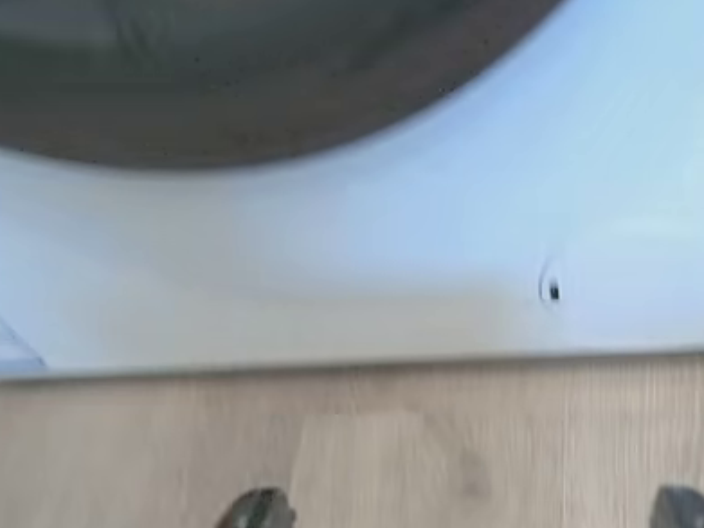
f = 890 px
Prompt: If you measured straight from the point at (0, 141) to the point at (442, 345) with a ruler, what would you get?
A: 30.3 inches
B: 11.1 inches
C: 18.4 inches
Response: B

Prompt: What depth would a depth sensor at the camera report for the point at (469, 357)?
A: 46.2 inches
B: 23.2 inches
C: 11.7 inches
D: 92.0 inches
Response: B

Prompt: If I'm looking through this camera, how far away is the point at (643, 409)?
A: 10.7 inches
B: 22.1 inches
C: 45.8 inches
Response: B

